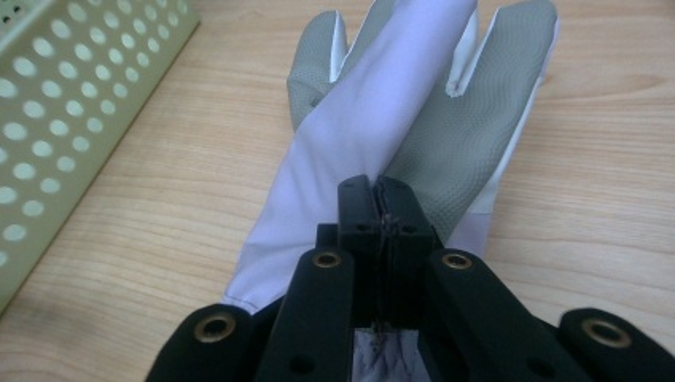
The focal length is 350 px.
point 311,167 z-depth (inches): 5.5
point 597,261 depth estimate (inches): 5.5
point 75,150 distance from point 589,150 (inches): 11.1
